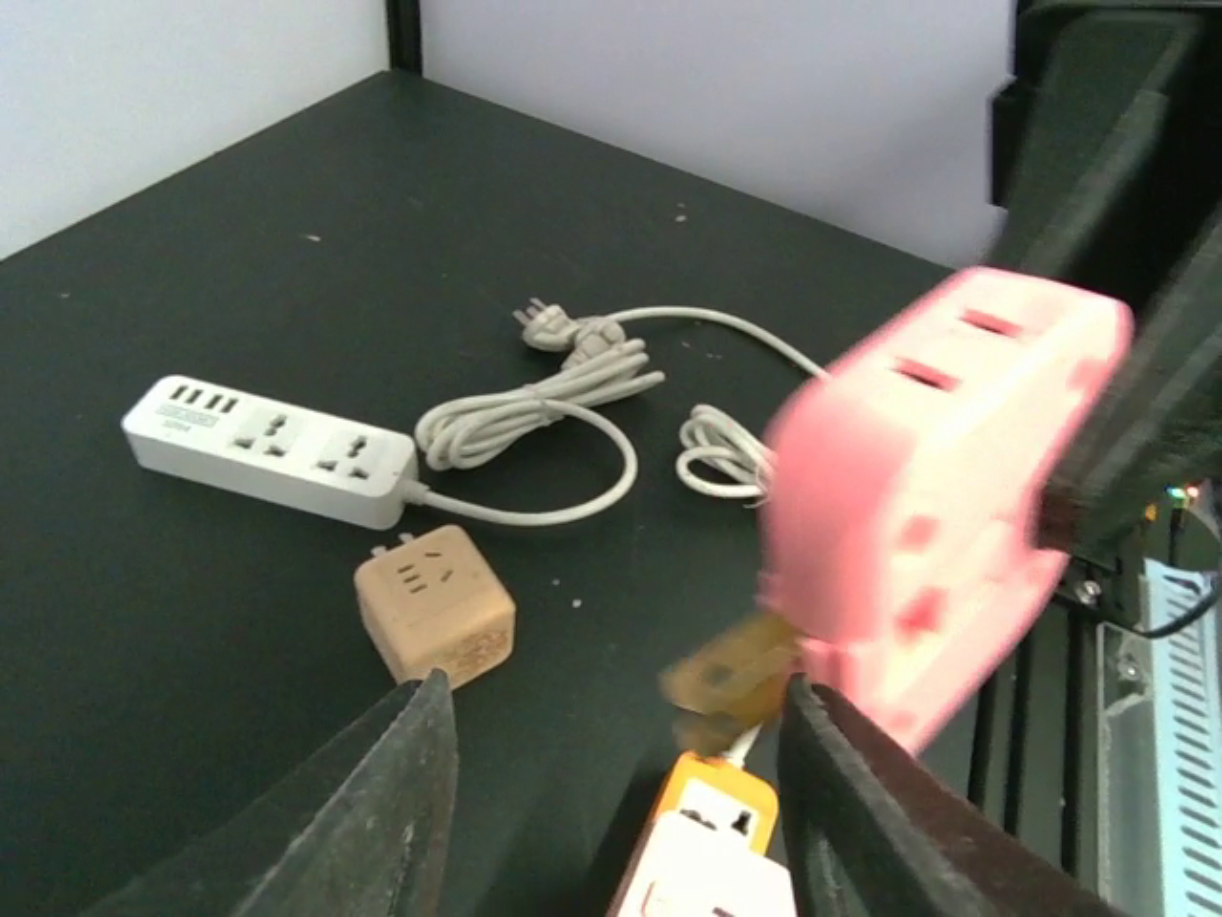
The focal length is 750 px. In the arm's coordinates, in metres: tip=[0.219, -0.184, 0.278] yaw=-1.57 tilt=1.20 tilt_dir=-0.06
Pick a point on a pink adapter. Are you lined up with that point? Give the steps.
Pink adapter: at (936, 495)
Where the gripper would land if lowered vertically: below the image
Offset right in the image: about 0.030 m
Offset up in the image: about 0.011 m
Image right, in the arm's axes = (cos(yaw), sin(yaw)) = (cos(-1.57), sin(-1.57)) = (0.001, -1.000)
Image up, in the arm's axes = (-sin(yaw), cos(yaw)) = (1.000, 0.001)
Move = offset right * image right + offset up * image up = 0.030 * (0.001, -1.000) + 0.011 * (1.000, 0.001) = (0.011, -0.030) m
Goal = tip + move = (0.219, -0.184) + (0.011, -0.030) = (0.230, -0.214) m
Distance to move = sqrt(0.011^2 + (-0.030)^2) = 0.032 m
Lined up (within 0.02 m)? 0.032 >= 0.02, so no
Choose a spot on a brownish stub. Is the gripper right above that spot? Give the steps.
Brownish stub: at (726, 679)
Where the gripper would land if lowered vertically: below the image
Offset right in the image: about 0.013 m
Offset up in the image: about 0.004 m
Image right, in the arm's axes = (cos(yaw), sin(yaw)) = (cos(-1.57), sin(-1.57)) = (0.001, -1.000)
Image up, in the arm's axes = (-sin(yaw), cos(yaw)) = (1.000, 0.001)
Move = offset right * image right + offset up * image up = 0.013 * (0.001, -1.000) + 0.004 * (1.000, 0.001) = (0.004, -0.013) m
Goal = tip + move = (0.219, -0.184) + (0.004, -0.013) = (0.223, -0.197) m
Distance to move = sqrt(0.004^2 + (-0.013)^2) = 0.014 m
Lined up (within 0.02 m)? 0.014 < 0.02, so yes
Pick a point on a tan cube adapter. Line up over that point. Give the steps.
Tan cube adapter: at (434, 608)
Where the gripper would land if lowered vertically: below the image
Offset right in the image: about -0.055 m
Offset up in the image: about 0.142 m
Image right, in the arm's axes = (cos(yaw), sin(yaw)) = (cos(-1.57), sin(-1.57)) = (0.001, -1.000)
Image up, in the arm's axes = (-sin(yaw), cos(yaw)) = (1.000, 0.001)
Move = offset right * image right + offset up * image up = -0.055 * (0.001, -1.000) + 0.142 * (1.000, 0.001) = (0.142, 0.055) m
Goal = tip + move = (0.219, -0.184) + (0.142, 0.055) = (0.361, -0.129) m
Distance to move = sqrt(0.142^2 + 0.055^2) = 0.152 m
Already lined up (within 0.02 m)? 0.152 >= 0.02, so no
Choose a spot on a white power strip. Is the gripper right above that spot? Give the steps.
White power strip: at (268, 444)
Where the gripper would land if lowered vertically: below the image
Offset right in the image: about -0.167 m
Offset up in the image: about 0.251 m
Image right, in the arm's axes = (cos(yaw), sin(yaw)) = (cos(-1.57), sin(-1.57)) = (0.001, -1.000)
Image up, in the arm's axes = (-sin(yaw), cos(yaw)) = (1.000, 0.001)
Move = offset right * image right + offset up * image up = -0.167 * (0.001, -1.000) + 0.251 * (1.000, 0.001) = (0.251, 0.167) m
Goal = tip + move = (0.219, -0.184) + (0.251, 0.167) = (0.470, -0.017) m
Distance to move = sqrt(0.251^2 + 0.167^2) = 0.301 m
Lined up (within 0.02 m)? 0.301 >= 0.02, so no
